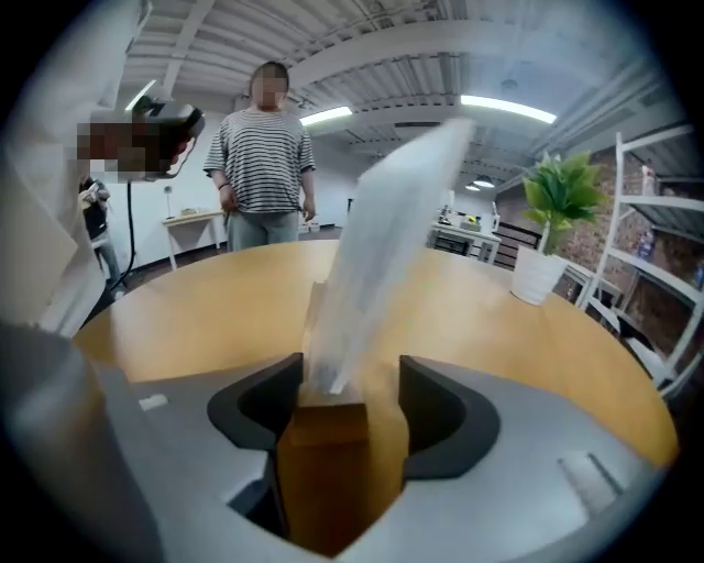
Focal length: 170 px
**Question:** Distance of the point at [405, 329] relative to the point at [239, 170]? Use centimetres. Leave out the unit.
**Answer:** 97.5

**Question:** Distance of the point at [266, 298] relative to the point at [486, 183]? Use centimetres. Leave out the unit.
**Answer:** 524.6

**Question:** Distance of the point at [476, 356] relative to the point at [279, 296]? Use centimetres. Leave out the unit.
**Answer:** 24.8

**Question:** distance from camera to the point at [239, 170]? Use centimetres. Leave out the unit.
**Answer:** 64.9

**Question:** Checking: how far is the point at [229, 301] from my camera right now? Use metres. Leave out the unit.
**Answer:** 0.196

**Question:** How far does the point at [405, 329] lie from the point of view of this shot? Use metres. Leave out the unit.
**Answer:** 0.177

